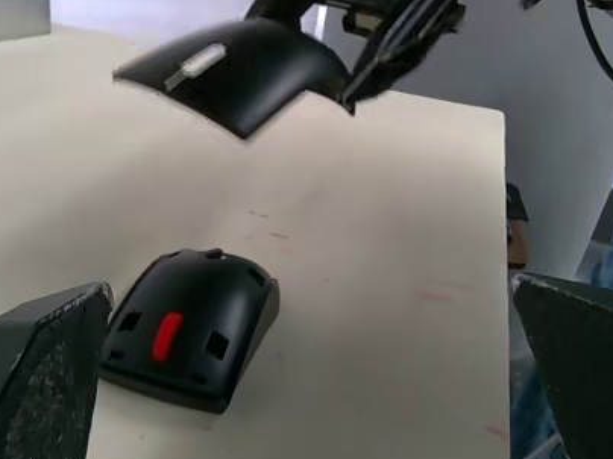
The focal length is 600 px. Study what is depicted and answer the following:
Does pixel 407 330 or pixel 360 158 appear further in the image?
pixel 360 158

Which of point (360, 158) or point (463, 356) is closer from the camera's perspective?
point (463, 356)

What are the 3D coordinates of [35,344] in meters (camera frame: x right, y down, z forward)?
(-0.033, 0.014, 0.070)

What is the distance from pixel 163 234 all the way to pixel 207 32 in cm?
13.9

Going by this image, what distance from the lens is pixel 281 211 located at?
380mm

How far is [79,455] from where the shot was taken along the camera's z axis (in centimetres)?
8.4

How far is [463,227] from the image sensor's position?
40.3cm

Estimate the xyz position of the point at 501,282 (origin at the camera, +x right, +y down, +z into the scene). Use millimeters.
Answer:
(108, 30, 340)

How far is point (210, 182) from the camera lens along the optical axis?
40.4 centimetres

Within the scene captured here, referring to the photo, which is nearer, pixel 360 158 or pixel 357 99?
pixel 357 99

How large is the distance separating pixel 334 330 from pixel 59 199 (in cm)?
19.0

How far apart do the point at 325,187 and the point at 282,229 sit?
82 mm

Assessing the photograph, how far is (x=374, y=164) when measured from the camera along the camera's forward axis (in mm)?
490

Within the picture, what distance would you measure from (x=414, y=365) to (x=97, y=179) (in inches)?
9.38

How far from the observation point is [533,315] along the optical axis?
10.0 cm

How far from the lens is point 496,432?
0.754ft

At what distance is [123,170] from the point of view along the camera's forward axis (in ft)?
1.31

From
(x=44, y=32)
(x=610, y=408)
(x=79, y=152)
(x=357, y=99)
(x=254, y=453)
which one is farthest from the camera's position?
(x=44, y=32)

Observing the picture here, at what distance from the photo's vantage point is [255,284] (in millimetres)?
255

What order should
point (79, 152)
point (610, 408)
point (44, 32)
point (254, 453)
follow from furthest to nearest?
point (44, 32)
point (79, 152)
point (254, 453)
point (610, 408)

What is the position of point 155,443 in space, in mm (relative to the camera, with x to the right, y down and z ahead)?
(-50, 71, 194)

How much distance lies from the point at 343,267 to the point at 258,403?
12.2 cm

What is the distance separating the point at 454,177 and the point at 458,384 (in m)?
0.27
